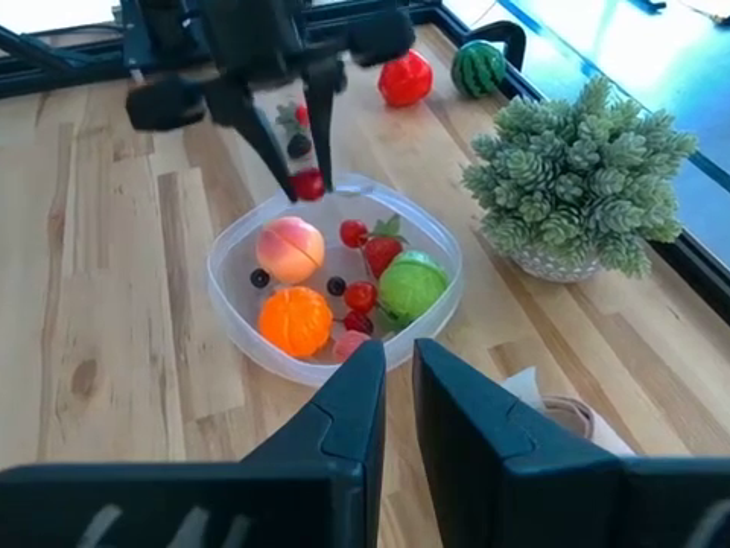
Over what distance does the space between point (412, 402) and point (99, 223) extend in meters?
0.35

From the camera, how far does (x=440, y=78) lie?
26.88 inches

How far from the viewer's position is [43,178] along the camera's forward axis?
52.9cm

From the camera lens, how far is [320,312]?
1.206 ft

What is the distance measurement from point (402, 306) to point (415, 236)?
102mm

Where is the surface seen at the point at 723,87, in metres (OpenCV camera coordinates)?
(1.810, -0.942, 2.526)

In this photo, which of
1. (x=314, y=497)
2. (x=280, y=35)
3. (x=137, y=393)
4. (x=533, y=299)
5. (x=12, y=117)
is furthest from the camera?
(x=12, y=117)

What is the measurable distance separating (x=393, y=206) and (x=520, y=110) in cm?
14.4

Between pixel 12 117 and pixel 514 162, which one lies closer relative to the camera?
pixel 514 162

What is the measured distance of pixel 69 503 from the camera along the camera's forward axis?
35 mm

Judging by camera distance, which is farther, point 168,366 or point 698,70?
point 698,70

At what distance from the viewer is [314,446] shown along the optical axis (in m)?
0.06

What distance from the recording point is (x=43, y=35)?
2.442 feet

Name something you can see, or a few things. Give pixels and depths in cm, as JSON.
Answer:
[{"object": "red tomato", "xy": [405, 76], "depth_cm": 60.8}]

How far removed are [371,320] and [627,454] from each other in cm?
20.0

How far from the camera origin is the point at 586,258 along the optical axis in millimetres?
365

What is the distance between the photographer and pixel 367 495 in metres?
0.06

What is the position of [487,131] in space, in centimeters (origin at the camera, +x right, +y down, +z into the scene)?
(14.7, -17.1, 59.9)
